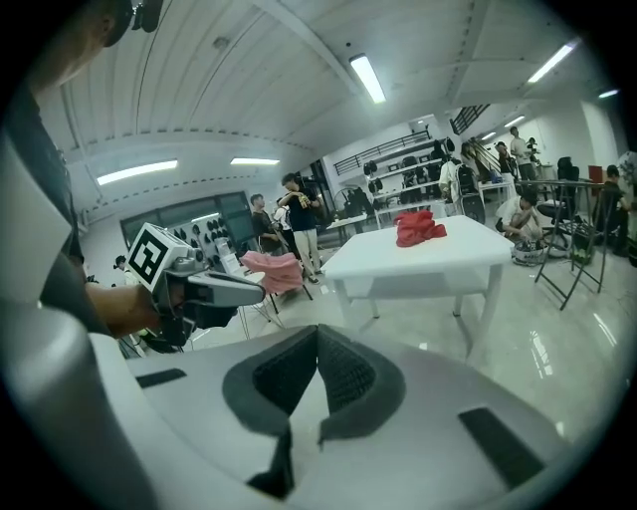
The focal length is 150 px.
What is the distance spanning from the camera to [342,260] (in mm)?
735

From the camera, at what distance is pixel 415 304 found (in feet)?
4.059

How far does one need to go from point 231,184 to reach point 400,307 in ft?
16.441

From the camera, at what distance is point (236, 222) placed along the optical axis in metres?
4.274

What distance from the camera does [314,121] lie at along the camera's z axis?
2.427 meters

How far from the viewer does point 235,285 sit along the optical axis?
0.592 feet

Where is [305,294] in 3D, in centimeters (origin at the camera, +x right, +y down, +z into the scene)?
(-17.8, 62.6, 219.9)

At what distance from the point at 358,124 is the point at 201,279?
4271 mm

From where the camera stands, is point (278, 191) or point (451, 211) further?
point (278, 191)

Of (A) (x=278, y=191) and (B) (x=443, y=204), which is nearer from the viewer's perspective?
(B) (x=443, y=204)

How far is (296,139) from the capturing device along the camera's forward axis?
9.867 feet

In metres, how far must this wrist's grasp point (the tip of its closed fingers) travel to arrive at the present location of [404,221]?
0.706

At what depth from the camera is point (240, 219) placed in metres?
4.383

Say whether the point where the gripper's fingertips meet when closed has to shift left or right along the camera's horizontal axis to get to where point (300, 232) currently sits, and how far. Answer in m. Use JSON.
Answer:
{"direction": "left", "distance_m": 0.275}

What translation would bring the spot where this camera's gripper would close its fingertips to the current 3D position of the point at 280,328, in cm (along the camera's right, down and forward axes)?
(-41.2, 81.0, 147.8)

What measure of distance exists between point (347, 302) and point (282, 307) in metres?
1.511

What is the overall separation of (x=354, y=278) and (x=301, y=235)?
6.457 ft

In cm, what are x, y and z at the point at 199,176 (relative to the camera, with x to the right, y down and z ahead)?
(-280.7, -181.4, 283.0)

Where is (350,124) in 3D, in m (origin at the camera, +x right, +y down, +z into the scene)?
(0.788, -2.991, 2.824)

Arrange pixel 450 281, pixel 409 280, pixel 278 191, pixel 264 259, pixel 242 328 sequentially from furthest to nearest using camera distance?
pixel 278 191
pixel 264 259
pixel 242 328
pixel 409 280
pixel 450 281

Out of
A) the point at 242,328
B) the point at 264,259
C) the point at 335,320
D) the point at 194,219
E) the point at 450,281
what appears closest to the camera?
the point at 450,281

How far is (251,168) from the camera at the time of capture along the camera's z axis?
3768 millimetres

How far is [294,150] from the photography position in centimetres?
332.6

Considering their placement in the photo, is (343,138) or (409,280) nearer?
(409,280)

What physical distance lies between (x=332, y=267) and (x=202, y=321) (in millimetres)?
565

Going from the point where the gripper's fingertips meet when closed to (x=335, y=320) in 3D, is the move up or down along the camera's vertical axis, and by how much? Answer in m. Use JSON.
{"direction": "down", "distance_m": 0.648}

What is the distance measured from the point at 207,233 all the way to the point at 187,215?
2.388ft
